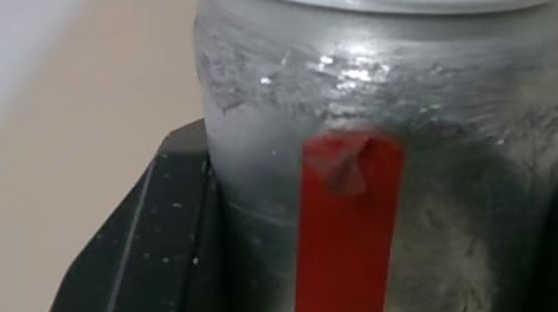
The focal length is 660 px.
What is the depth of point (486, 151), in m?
0.061
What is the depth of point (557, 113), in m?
0.065
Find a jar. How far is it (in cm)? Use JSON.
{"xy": [389, 109], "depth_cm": 5.9}
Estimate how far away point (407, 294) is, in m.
0.066
